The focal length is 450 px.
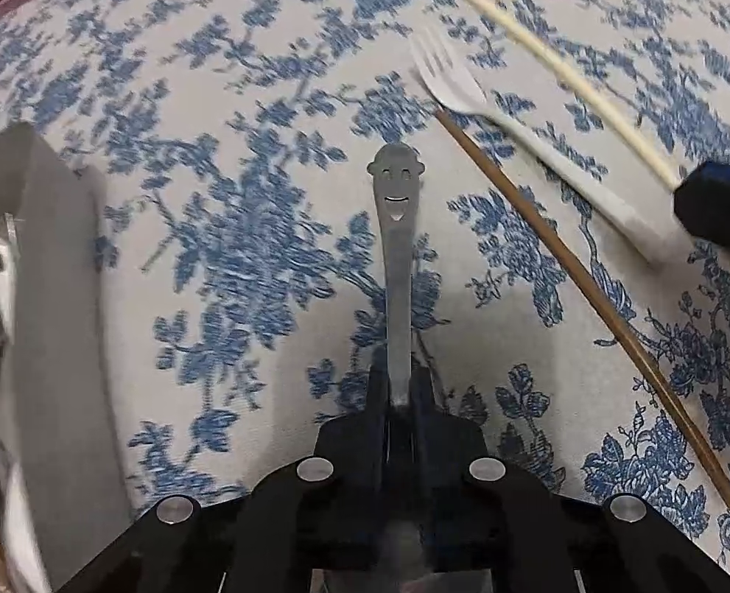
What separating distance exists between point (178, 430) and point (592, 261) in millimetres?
164

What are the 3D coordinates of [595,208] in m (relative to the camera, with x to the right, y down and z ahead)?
(0.094, -0.035, 0.165)

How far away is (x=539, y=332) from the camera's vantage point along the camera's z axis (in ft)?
0.488

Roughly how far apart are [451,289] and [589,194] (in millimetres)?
69

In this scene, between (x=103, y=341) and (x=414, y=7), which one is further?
(x=414, y=7)

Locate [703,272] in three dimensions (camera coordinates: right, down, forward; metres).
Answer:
(0.140, -0.008, 0.150)

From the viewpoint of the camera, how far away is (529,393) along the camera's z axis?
0.463 ft

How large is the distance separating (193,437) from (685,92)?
0.297m

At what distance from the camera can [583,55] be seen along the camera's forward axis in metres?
0.205

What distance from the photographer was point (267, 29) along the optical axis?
23.2cm

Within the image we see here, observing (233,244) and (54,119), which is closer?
(233,244)

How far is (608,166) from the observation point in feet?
0.571

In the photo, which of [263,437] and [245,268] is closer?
[263,437]

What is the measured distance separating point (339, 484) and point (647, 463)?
0.113 meters

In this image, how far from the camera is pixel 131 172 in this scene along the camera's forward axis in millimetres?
196

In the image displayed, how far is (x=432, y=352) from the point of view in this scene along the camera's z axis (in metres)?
0.150

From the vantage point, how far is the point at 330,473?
81 millimetres

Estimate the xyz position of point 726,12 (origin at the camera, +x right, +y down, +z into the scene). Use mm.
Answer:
(302, -237, 232)

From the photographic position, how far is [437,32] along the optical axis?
0.714 feet

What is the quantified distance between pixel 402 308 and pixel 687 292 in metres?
0.118

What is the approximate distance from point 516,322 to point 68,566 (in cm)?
16.3

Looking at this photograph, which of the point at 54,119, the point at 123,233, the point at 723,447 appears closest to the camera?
the point at 723,447

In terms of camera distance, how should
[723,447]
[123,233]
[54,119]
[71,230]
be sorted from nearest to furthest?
1. [723,447]
2. [71,230]
3. [123,233]
4. [54,119]
